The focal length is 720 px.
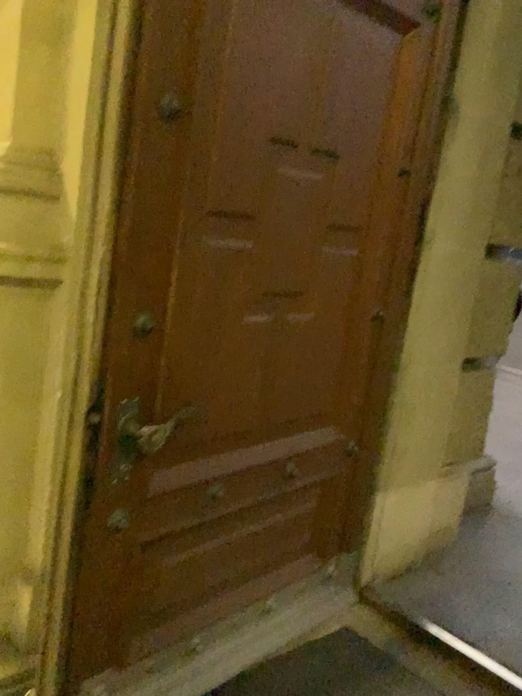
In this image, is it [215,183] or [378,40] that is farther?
[378,40]

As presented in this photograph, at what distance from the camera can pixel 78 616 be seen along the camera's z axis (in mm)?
1897

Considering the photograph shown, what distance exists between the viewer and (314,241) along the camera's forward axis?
2259 mm

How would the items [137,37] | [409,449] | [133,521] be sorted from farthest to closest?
[409,449], [133,521], [137,37]

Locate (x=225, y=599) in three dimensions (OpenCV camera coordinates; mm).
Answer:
(-114, 813, 2364)

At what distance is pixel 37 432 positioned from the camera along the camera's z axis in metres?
2.45

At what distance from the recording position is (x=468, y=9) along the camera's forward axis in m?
2.56

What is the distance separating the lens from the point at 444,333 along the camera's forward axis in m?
2.97

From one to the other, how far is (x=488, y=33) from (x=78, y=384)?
79.8 inches

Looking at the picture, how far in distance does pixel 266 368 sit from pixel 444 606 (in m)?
1.46

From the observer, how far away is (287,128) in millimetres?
2011

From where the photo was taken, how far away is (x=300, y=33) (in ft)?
6.41

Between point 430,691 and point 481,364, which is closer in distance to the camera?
point 430,691

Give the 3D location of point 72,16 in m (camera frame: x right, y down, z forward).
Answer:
(-0.58, -1.01, 2.20)

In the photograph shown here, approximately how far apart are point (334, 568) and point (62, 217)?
168cm

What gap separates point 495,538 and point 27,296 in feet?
8.86

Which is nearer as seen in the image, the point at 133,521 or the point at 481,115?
the point at 133,521

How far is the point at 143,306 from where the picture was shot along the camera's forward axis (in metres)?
1.79

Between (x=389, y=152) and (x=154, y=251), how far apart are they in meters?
1.06

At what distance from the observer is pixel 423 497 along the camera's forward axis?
3230mm

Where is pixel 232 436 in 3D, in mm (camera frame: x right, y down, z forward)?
(-85, 264, 2182)

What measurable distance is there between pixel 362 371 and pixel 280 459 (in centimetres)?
49

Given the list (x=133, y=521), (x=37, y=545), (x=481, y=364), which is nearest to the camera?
(x=133, y=521)
